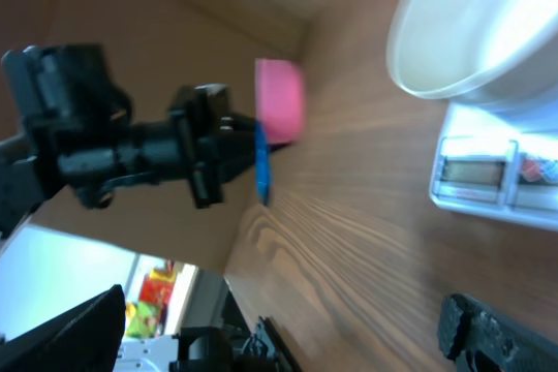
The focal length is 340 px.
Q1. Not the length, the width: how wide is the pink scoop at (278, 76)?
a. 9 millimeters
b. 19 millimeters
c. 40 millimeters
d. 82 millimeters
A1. c. 40 millimeters

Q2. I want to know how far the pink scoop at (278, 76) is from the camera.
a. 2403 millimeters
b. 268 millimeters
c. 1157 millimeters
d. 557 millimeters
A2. b. 268 millimeters

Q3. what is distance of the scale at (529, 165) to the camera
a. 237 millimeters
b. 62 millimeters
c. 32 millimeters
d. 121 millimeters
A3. a. 237 millimeters

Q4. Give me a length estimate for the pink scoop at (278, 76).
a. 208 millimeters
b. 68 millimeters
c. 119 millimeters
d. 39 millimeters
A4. b. 68 millimeters

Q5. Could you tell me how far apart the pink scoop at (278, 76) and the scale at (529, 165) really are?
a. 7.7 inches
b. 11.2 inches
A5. a. 7.7 inches

